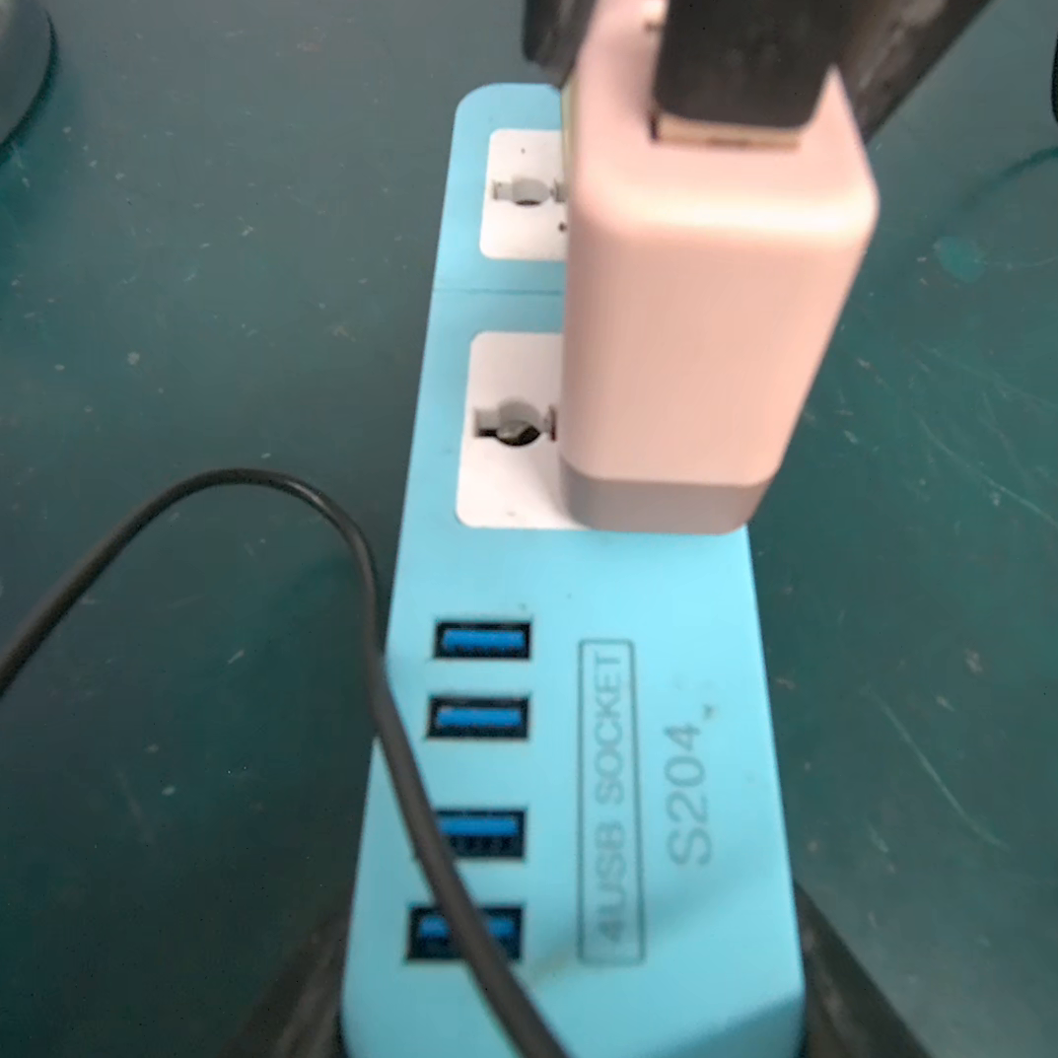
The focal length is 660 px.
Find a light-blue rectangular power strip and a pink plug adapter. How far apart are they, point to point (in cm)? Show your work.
Light-blue rectangular power strip: at (639, 906), depth ≈ 7.0 cm
Pink plug adapter: at (718, 237), depth ≈ 5.2 cm
Difference across the image ≈ 5.9 cm
Depth difference = 7.0 - 5.2 = 1.8 cm
Distance = sqrt(difference across the image^2 + depth difference^2) = sqrt(5.9^2 + 1.8^2) = 6.2 cm
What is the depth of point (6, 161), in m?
0.148
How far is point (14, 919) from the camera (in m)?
0.087
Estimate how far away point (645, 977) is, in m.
0.068
